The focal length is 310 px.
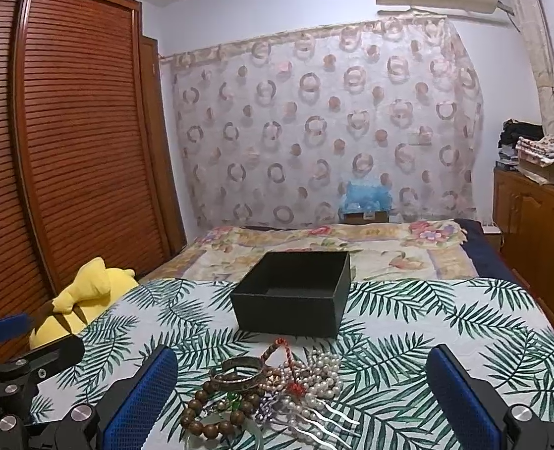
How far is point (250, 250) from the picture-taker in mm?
1466

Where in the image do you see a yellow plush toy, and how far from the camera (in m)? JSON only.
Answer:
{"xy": [81, 301], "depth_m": 0.696}

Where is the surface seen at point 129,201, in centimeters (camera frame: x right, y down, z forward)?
(-67.5, -12.2, 128.0)

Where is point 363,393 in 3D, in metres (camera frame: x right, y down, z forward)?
(0.079, 0.154, 0.243)

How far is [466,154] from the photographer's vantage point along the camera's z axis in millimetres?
1820

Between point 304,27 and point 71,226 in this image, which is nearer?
point 71,226

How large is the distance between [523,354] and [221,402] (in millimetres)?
320

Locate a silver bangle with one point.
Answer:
(240, 375)

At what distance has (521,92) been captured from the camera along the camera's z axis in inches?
60.90

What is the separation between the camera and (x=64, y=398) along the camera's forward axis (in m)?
0.266

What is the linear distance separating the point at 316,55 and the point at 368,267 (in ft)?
5.311

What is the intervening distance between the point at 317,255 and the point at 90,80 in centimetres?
122.5

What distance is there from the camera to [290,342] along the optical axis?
1.106 feet

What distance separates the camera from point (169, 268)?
1253 mm

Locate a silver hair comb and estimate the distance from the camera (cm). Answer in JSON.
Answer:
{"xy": [329, 425], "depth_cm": 21.6}

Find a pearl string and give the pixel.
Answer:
(322, 377)

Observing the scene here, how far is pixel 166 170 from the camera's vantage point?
2334 millimetres

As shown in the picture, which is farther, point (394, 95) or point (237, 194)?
point (237, 194)

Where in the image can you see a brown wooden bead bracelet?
(210, 418)

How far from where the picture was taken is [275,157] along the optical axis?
222.9 cm

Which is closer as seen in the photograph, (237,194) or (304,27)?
(304,27)

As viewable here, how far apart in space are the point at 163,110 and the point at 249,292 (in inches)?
94.33
